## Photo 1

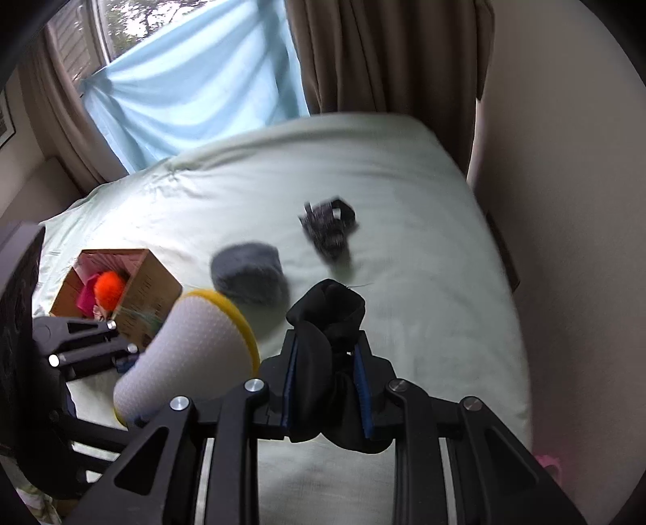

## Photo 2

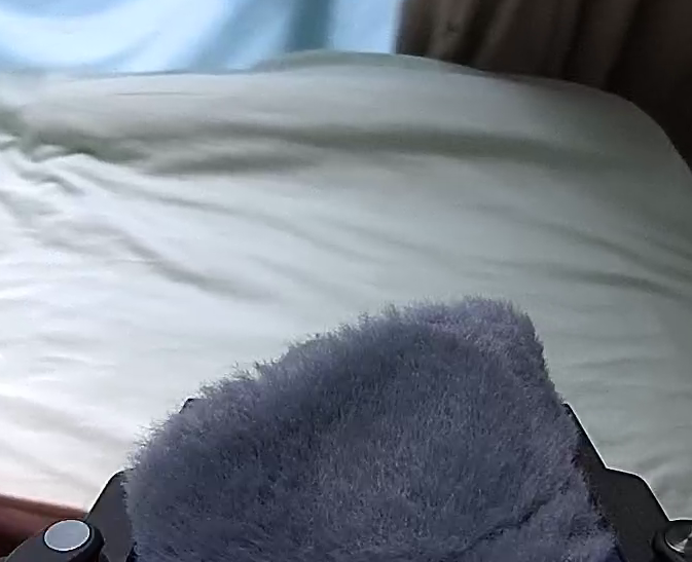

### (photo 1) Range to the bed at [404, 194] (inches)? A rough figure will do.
15 in.

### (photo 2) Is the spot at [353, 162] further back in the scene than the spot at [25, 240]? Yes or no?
Yes.

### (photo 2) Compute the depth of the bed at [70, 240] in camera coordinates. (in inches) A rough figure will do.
22 in.

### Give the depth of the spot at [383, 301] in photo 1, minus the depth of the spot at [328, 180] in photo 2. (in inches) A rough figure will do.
-13 in.

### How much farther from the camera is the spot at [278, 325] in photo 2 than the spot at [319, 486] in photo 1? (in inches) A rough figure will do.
14 in.

